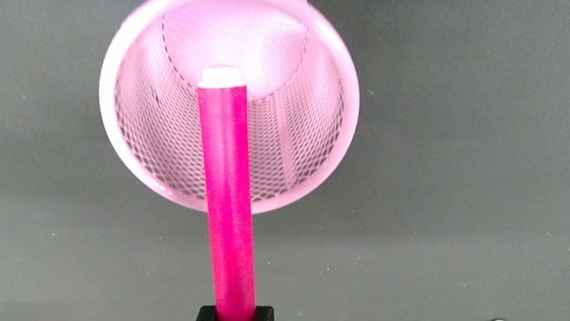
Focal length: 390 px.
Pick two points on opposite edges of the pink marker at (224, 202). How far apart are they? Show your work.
Physical size ≈ 1.4 cm
Edge pixels: (207, 204), (250, 201)
Apparent size = sqrt((250 - 207)^2 + (204 - 201)^2) = 43 px
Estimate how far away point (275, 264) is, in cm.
33.6
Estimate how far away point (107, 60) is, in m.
0.124
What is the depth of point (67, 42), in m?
0.211
